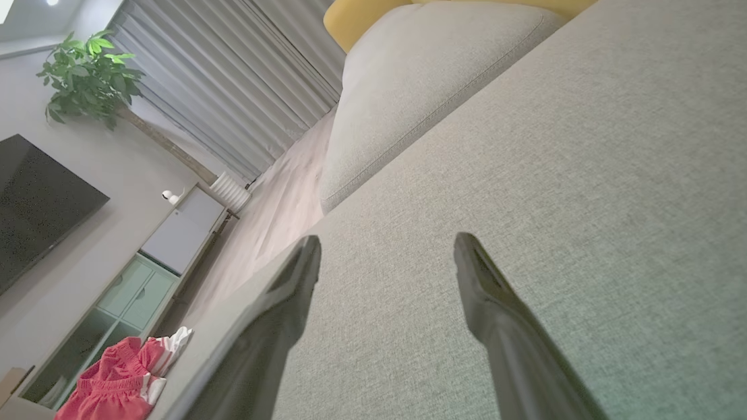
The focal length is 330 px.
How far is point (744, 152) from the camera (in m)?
0.143
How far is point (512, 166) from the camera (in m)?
0.241
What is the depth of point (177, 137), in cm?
358.9
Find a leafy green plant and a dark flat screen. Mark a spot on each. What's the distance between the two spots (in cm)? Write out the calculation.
Leafy green plant: pixel (85, 77), depth ≈ 253.7 cm
Dark flat screen: pixel (11, 219), depth ≈ 190.8 cm
Offset across the image ≈ 112.6 cm
Depth offset = 253.7 - 190.8 = 62.9 cm
Straight-line distance = sqrt(offset across the image^2 + depth offset^2) = sqrt(112.6^2 + 62.9^2) = 129.0 cm
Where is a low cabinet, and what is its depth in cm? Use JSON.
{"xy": [125, 299], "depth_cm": 195.2}
